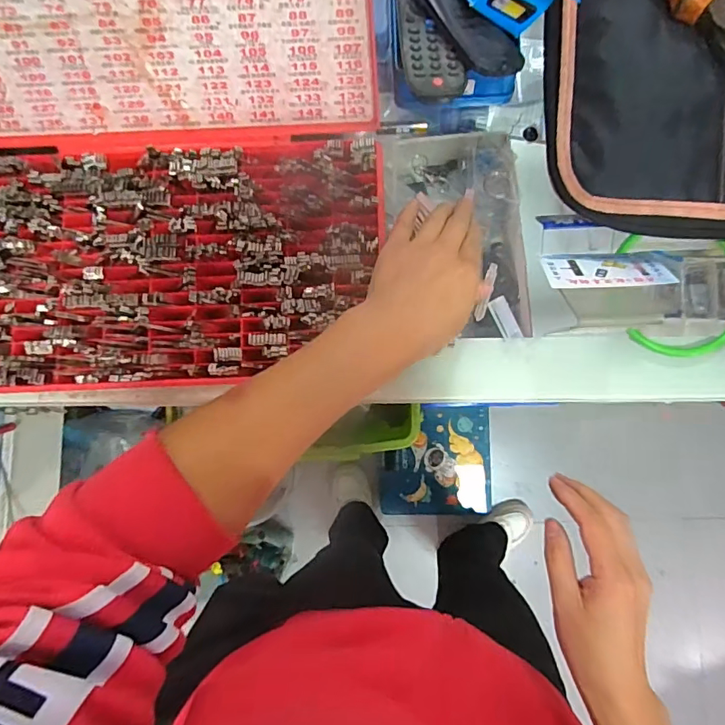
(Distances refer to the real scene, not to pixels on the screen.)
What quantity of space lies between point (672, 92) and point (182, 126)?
375 mm

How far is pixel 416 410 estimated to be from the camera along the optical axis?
89.0 centimetres

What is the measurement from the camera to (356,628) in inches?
14.98

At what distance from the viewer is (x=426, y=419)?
1218 mm

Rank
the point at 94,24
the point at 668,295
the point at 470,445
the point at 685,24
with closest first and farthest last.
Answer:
1. the point at 685,24
2. the point at 94,24
3. the point at 668,295
4. the point at 470,445

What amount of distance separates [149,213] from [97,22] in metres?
0.14

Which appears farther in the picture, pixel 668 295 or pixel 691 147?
pixel 668 295

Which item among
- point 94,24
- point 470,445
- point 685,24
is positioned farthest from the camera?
point 470,445

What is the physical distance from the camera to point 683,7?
1.028 feet

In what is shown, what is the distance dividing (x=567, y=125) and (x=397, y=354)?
0.731ft

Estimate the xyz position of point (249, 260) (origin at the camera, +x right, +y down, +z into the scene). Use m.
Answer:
(-0.081, -0.076, 0.363)

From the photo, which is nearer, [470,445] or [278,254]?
[278,254]

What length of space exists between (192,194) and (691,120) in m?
0.37

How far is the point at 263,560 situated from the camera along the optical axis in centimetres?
115.4

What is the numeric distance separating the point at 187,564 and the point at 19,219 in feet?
0.99

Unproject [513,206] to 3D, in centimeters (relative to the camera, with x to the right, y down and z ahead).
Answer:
(20.5, -20.9, 62.9)

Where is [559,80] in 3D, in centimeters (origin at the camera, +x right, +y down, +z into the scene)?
(15.1, -21.5, 35.1)

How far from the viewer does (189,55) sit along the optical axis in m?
0.36

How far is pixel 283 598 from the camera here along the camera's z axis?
725 millimetres

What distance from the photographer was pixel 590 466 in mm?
1248

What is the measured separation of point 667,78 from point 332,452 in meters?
0.74

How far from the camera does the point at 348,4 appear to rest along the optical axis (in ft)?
1.11

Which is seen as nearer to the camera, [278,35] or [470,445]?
[278,35]
